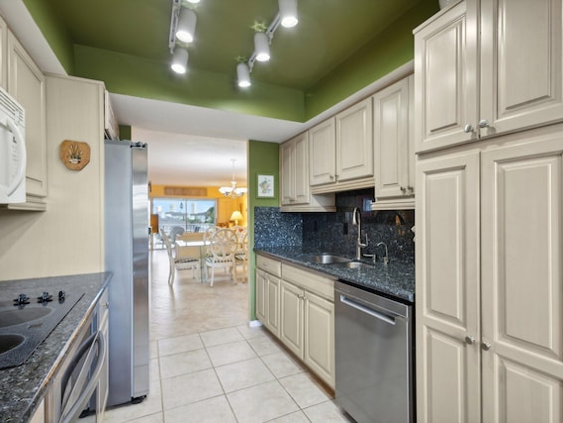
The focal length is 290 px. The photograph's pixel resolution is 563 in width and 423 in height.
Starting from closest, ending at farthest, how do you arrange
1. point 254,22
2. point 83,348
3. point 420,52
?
1. point 83,348
2. point 420,52
3. point 254,22

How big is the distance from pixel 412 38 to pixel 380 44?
27 centimetres

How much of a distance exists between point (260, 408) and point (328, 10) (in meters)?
2.55

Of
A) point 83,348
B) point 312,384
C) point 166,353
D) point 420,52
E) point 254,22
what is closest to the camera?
point 83,348

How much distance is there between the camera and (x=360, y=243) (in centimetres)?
257

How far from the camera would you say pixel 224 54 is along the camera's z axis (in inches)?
87.4

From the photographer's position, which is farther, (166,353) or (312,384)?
(166,353)

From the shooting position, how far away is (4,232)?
177cm

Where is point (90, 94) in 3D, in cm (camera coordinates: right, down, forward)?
(-120, -74, 192)

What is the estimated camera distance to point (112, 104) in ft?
7.84

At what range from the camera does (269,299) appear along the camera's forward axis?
3.05 meters

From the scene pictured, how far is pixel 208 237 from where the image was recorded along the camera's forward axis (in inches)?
229

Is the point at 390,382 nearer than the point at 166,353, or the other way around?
the point at 390,382

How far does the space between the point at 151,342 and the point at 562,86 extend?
140 inches

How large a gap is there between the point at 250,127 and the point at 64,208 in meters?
1.70

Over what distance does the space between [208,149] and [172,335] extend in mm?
3108

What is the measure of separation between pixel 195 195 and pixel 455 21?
11024mm

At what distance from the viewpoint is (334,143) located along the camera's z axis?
2.53 meters

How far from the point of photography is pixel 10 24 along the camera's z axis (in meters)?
1.40

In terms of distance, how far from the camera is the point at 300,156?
3113mm

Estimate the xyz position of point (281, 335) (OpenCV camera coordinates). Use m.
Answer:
(0.01, 1.17, 2.80)

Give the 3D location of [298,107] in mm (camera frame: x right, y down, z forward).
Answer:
(166, -994, 2816)

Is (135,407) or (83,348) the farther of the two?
(135,407)
